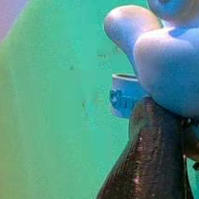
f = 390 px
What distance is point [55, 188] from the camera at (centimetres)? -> 24.4 cm
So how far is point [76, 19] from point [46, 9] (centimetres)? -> 4.1 cm
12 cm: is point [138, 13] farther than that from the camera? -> no
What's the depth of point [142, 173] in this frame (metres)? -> 0.070 m
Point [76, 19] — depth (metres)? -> 0.191 m
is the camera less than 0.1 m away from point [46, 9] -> no
